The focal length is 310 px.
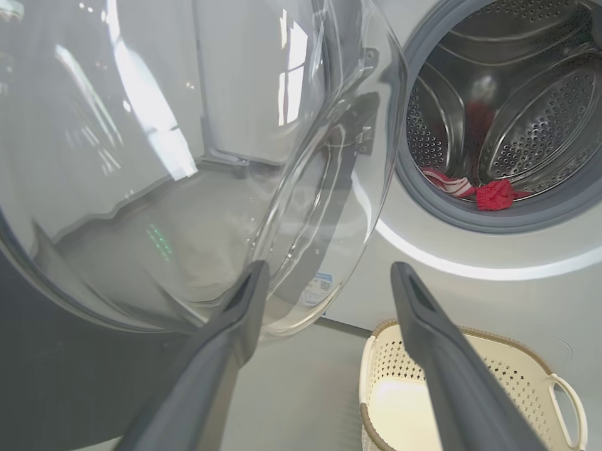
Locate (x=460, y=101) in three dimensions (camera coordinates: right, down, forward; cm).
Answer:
(35.2, -27.5, 62.9)

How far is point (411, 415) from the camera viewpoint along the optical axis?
0.494 m

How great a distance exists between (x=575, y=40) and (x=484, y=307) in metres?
0.488

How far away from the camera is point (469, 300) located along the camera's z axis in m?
0.482

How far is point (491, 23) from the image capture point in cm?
51.3

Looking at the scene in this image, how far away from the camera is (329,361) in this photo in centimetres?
59.3

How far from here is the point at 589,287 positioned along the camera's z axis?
1.282 feet

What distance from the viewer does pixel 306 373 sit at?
0.573 metres

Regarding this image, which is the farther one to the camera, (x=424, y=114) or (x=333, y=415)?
(x=424, y=114)

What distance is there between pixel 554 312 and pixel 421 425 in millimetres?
282

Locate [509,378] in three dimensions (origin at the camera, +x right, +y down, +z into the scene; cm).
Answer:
(33.9, 25.2, 45.9)

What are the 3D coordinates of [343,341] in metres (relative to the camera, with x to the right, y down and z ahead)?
(0.089, 0.241, 0.626)

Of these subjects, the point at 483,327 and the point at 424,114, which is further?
the point at 424,114

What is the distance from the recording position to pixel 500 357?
461 millimetres

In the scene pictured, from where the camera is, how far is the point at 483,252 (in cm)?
44.7

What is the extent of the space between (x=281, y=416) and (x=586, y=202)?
1.827 feet

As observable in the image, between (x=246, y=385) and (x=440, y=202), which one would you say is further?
(x=246, y=385)

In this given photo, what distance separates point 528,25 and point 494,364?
600 mm

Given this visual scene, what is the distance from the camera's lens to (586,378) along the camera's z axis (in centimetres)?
47.8

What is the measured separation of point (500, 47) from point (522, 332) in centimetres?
53.4

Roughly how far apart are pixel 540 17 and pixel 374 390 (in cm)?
71.5
